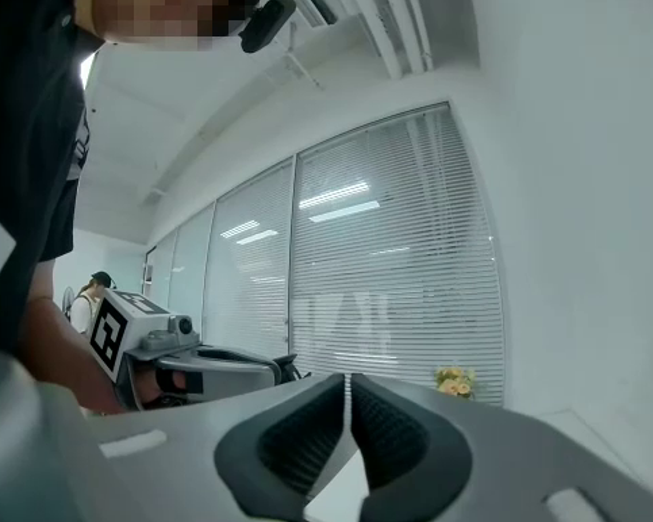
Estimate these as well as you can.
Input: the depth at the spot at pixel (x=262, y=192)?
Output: 65.4 inches.
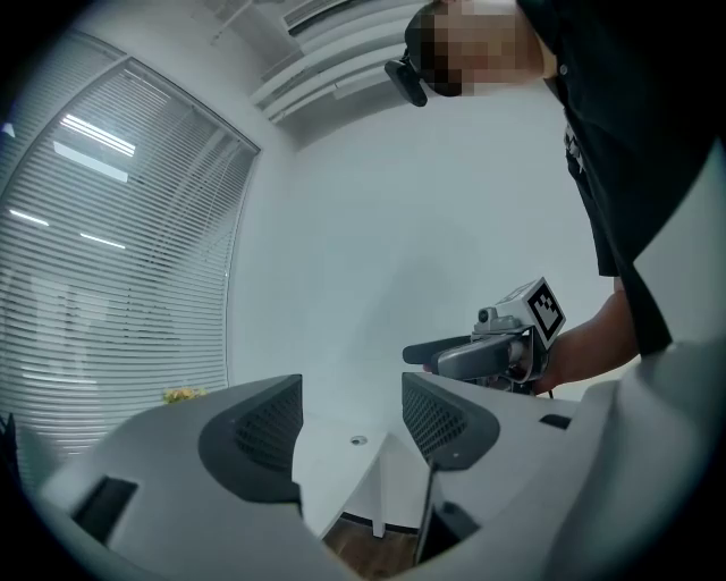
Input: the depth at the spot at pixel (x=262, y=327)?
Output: 33.9 inches.
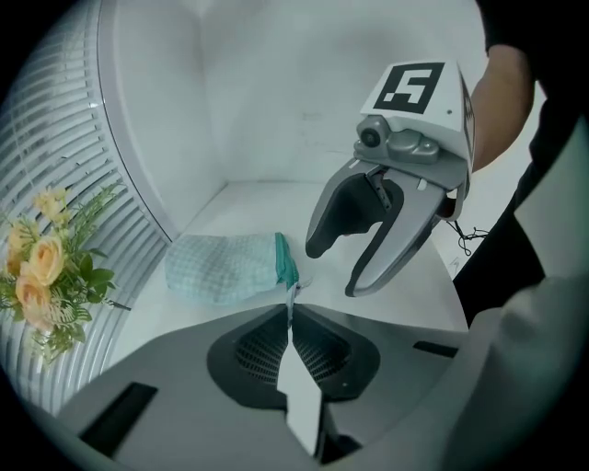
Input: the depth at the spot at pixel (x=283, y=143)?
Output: 15.0 inches.
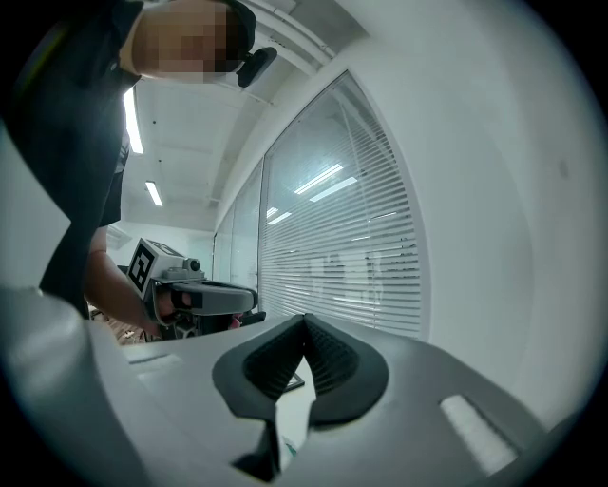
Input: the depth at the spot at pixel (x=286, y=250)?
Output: 35.2 inches.
